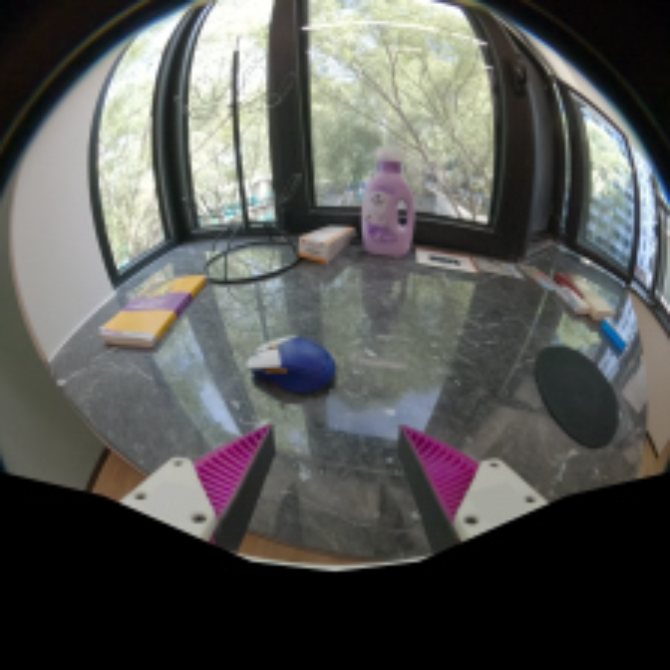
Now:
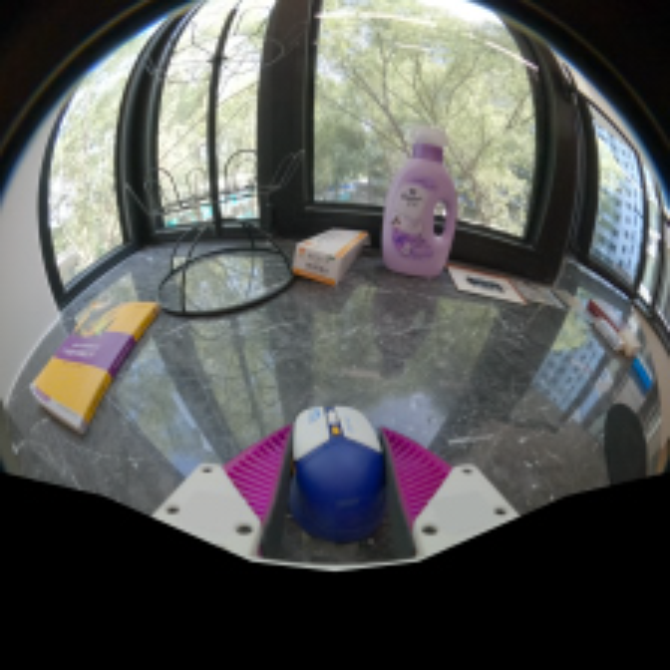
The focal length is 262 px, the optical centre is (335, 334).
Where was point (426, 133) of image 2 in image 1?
[388, 150]
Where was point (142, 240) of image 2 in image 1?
[181, 238]
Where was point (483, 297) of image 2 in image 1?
[438, 269]
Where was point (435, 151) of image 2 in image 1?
[394, 165]
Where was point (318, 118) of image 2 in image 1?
[315, 142]
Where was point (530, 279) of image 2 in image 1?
[495, 257]
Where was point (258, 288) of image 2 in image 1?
[275, 265]
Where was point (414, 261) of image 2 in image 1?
[384, 245]
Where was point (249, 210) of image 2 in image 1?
[268, 214]
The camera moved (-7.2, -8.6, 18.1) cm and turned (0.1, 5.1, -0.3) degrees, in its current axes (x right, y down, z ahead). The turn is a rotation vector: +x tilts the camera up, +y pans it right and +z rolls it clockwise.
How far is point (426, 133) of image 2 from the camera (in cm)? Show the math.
In image 1: (388, 150)
Lens distortion: too large to triangulate
Depth ≈ 30.3 cm
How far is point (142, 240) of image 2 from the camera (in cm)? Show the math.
In image 1: (181, 238)
Lens distortion: too large to triangulate
Depth ≈ 60.7 cm
